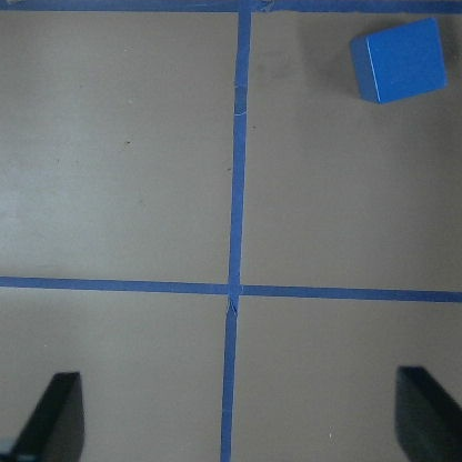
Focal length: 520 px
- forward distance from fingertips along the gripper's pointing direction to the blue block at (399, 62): 0.22m
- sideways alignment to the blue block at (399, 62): right: 0.13m
